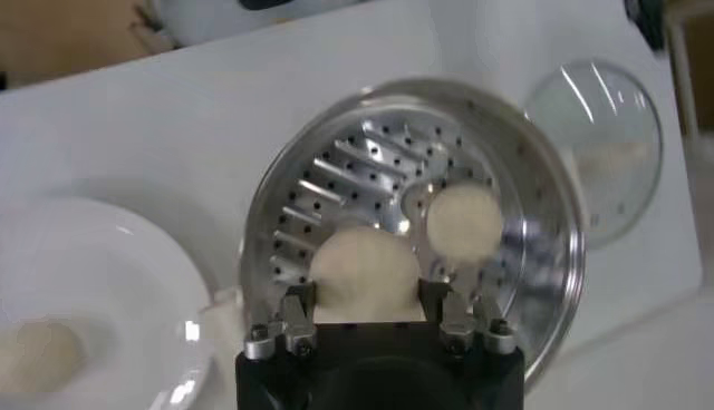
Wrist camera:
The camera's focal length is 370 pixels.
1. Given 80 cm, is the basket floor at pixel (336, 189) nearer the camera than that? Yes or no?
yes
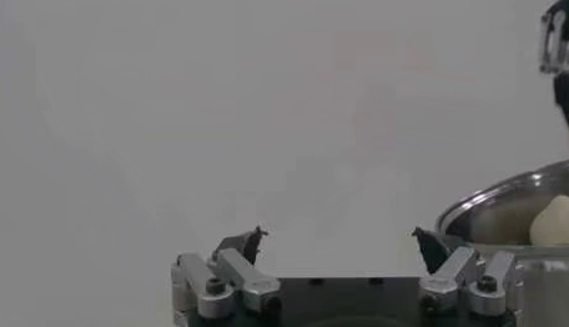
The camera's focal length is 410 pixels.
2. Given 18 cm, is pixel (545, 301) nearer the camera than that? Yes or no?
no
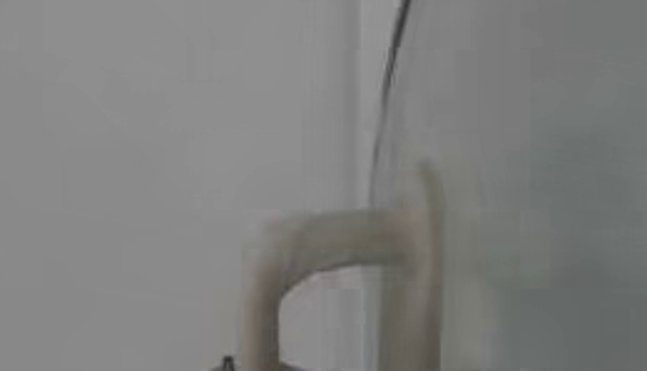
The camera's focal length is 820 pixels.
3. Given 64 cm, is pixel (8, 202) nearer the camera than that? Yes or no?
yes
